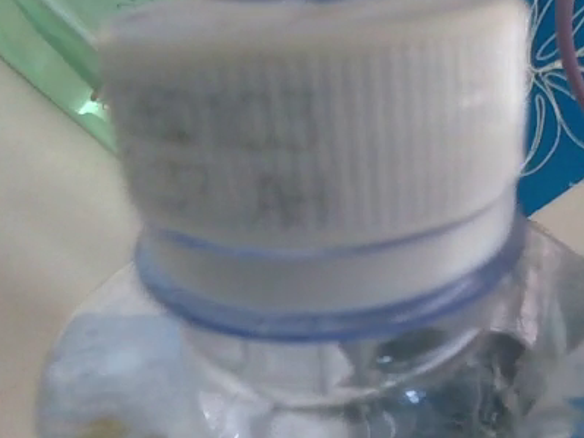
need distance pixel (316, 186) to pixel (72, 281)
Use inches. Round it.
17 in.
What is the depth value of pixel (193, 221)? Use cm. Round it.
9 cm.
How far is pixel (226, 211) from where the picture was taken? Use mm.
84 mm.
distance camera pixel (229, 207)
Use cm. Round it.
8 cm.
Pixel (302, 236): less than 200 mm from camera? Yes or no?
Yes.
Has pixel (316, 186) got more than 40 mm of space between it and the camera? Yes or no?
Yes.
